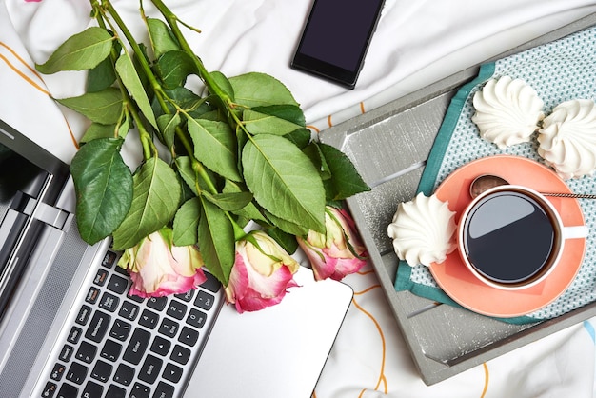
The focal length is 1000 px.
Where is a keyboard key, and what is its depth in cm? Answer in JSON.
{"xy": [137, 346], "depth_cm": 90.2}
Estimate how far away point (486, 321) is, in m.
0.90
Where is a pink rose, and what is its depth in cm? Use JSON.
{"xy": [162, 266], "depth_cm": 83.4}
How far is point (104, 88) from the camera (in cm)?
86.1
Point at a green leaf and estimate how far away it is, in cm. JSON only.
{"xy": [101, 189], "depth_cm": 79.0}
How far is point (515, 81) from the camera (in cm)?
87.9
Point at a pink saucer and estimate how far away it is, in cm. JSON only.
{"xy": [481, 290], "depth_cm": 88.2}
